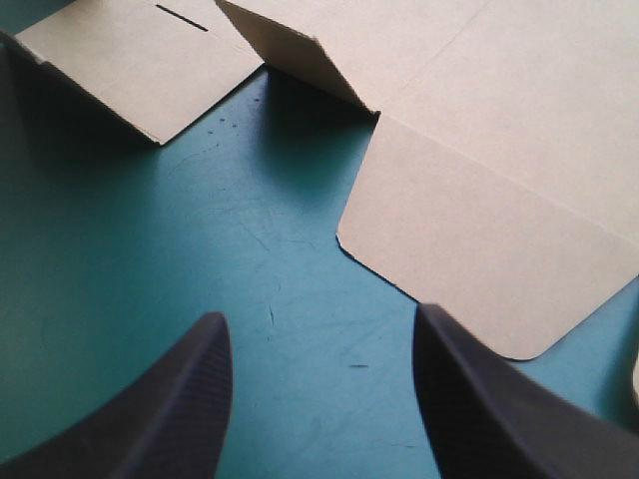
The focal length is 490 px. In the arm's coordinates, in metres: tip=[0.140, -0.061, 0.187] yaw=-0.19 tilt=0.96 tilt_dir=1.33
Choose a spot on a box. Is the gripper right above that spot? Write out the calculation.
Box: pixel (498, 150)
Spot straight below the gripper: (303, 440)
Error right in the picture ≈ 0.126 m
Error up in the picture ≈ 0.171 m
Picture right, in the arm's axes = (cos(yaw), sin(yaw)) = (cos(-0.19), sin(-0.19)) = (0.982, -0.189)
Picture up, in the arm's axes = (-sin(yaw), cos(yaw)) = (0.189, 0.982)
Move = error right * picture right + error up * picture up = 0.126 * (0.982, -0.189) + 0.171 * (0.189, 0.982) = (0.156, 0.144) m
Target = tip + move = (0.140, -0.061) + (0.156, 0.144) = (0.296, 0.083) m
Length of the move = sqrt(0.156^2 + 0.144^2) = 0.212 m
Lined up (within 0.02 m)? 0.212 >= 0.02, so no
